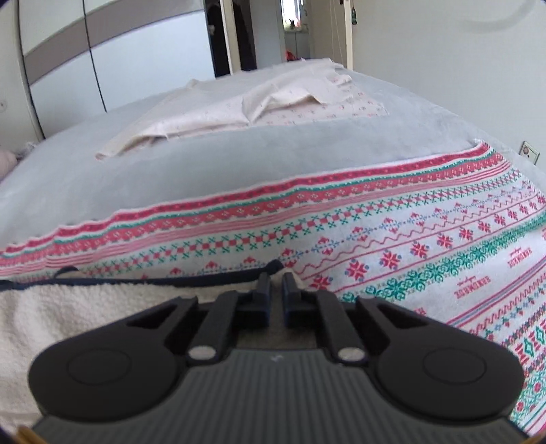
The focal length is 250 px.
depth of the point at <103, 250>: 17 cm
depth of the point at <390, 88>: 48 cm
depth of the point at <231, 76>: 78 cm
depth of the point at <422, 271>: 14 cm
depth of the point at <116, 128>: 51 cm
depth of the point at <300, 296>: 10 cm
